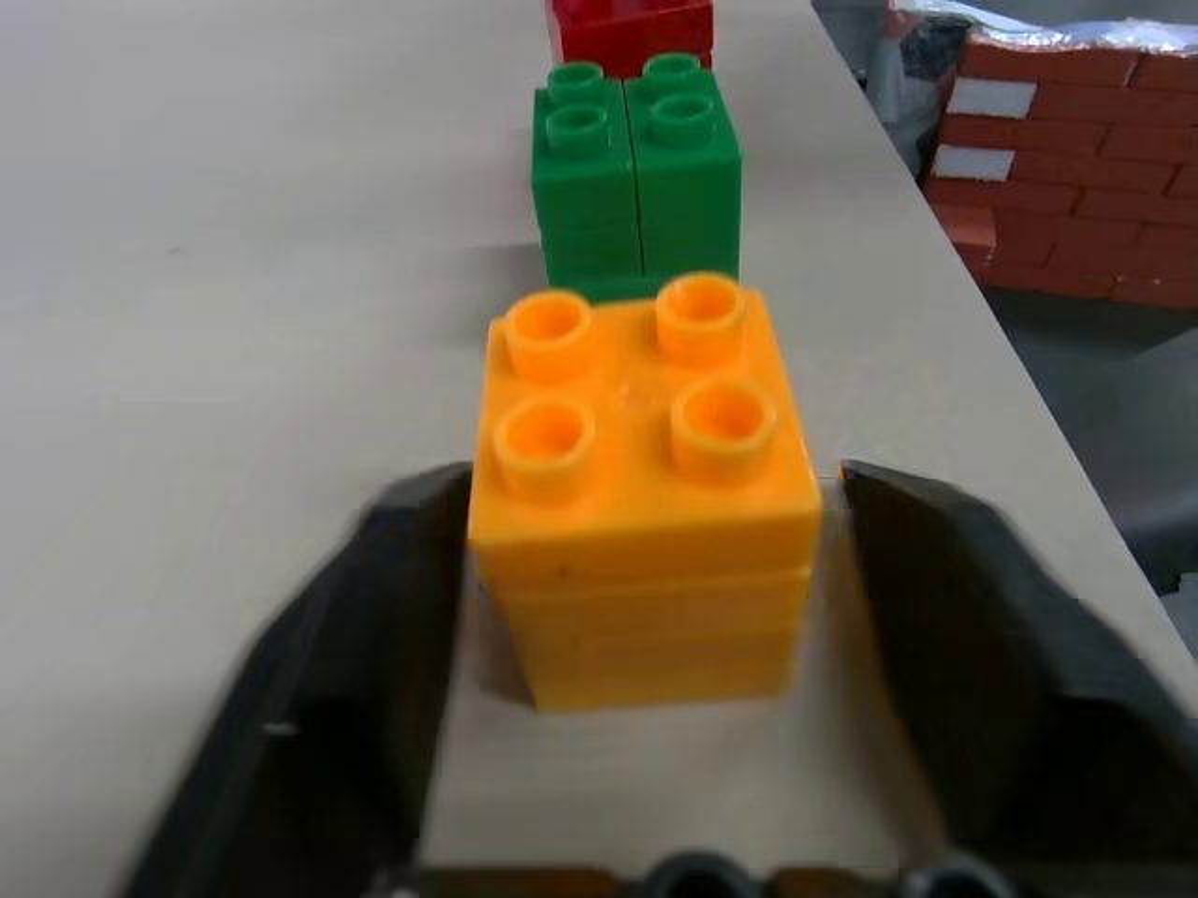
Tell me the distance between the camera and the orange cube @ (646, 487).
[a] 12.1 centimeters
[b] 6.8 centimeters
b
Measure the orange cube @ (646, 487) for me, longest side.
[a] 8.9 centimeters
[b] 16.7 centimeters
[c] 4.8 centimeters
c
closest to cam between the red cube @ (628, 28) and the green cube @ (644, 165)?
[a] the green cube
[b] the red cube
a
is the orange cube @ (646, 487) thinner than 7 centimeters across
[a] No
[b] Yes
b
